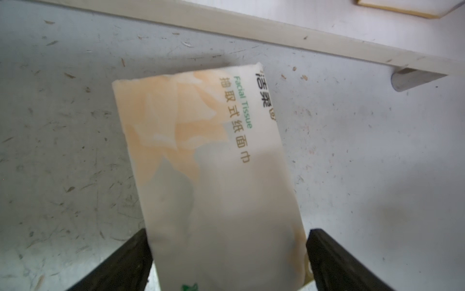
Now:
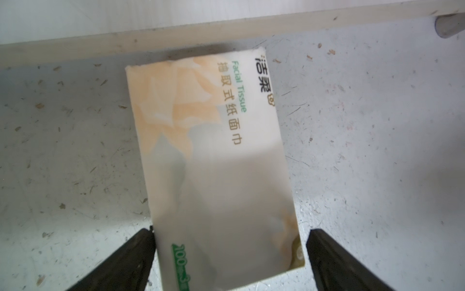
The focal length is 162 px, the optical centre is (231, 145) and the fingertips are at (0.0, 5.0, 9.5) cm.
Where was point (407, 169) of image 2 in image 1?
[359, 202]
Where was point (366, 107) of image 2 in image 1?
[328, 136]
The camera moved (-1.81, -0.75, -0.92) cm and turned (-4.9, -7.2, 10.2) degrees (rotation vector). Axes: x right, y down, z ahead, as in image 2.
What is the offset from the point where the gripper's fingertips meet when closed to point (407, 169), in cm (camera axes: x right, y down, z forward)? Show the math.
Match in image 1: (359, 202)
Lens distortion: small
With the camera's turn undone = (359, 202) rotated by (4.9, 7.2, -10.2) degrees = (401, 165)
Parallax in x = 401 − 407 = -6 px, too small to triangulate
Depth ≈ 16.8 cm
Right of the camera = (x − centre x) × depth / focal length = (407 − 231) × 16.8 / 162 = 18.3 cm
Down from the camera = (y − centre y) × depth / focal length = (169 − 145) × 16.8 / 162 = 2.5 cm
Offset = (right, down, depth) − fingertips = (18.3, 2.5, 16.8) − (0.0, 5.0, 9.5) = (18.3, -2.5, 7.3) cm
Between the fingers? no
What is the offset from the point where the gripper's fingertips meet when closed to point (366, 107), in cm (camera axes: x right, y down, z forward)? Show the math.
Match in image 1: (328, 136)
Lens distortion: small
With the camera's turn undone = (328, 136) rotated by (4.9, 7.2, -10.2) degrees = (355, 100)
Parallax in x = 355 − 366 = -11 px
Pixels from centre = 355 − 231 = 124 px
Depth = (focal length × move right − pixels from centre × move ahead) / parallax = (162 × (-1.81) − 124 × (-0.92)) / (-11) = (-293.22 − (-114.08)) / (-11) = -179.14 / (-11) = 16.3 cm
Right of the camera ≈ 13.5 cm
Down from the camera ≈ -3.5 cm
Offset = (right, down, depth) − fingertips = (13.5, -3.5, 16.3) − (0.0, 5.0, 9.5) = (13.5, -8.5, 6.8) cm
Between the fingers? no
